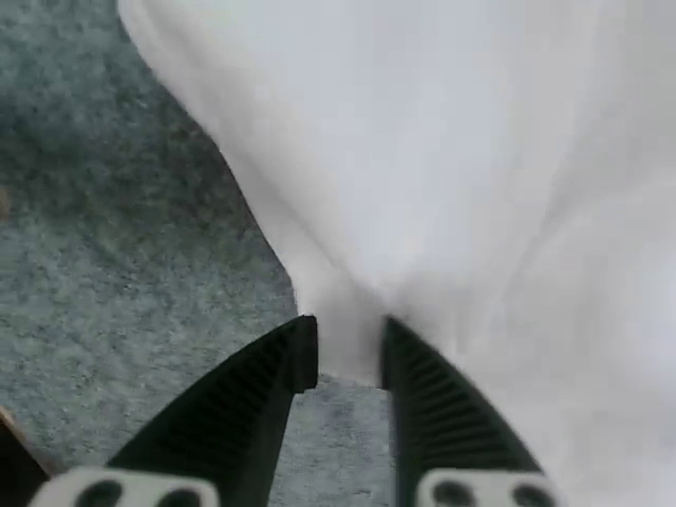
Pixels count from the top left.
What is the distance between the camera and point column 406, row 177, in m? 0.116 m.
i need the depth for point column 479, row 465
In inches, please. 3.2 in.
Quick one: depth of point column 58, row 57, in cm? 10.6 cm.
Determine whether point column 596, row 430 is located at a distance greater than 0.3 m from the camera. Nope.
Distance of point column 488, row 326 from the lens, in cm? 13.4 cm.
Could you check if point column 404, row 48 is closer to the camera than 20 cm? Yep.
